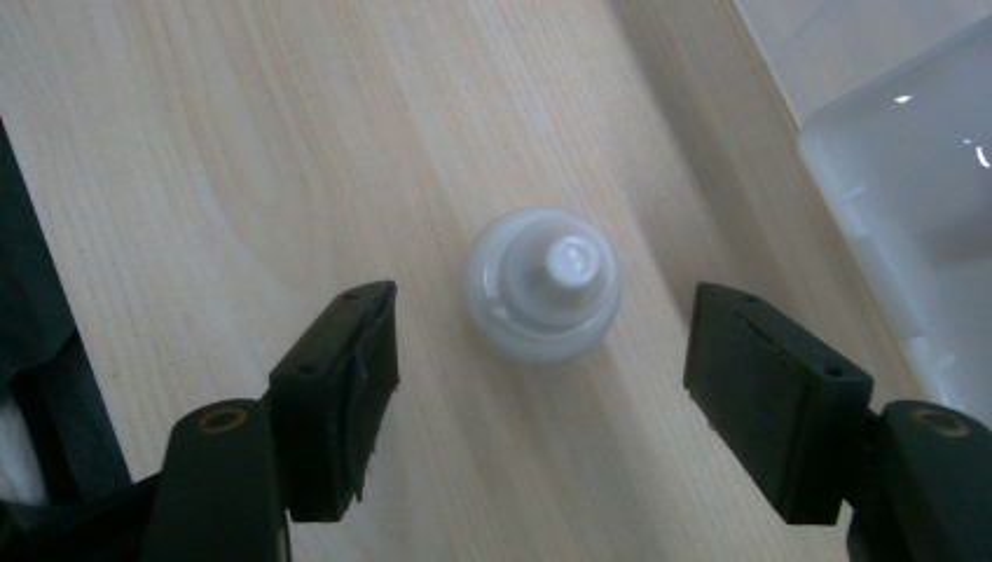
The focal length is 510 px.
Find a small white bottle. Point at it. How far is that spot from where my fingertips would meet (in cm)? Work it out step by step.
Where the fingertips would meet: at (535, 310), depth ~ 11.2 cm
Small white bottle: at (541, 272), depth ~ 14.3 cm
Ahead = object depth - fingertip depth = 14.3 - 11.2 = 3.1 cm
Right of the fingertips ~ 0.4 cm
Down from the fingertips ~ -0.9 cm
Total distance = sqrt(ahead**2 + right**2 + down**2) = sqrt(3.1**2 + 0.4**2 + (-0.9)**2) = 3.3 cm
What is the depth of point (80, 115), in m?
0.147
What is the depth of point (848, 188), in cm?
9.5
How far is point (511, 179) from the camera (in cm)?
14.7
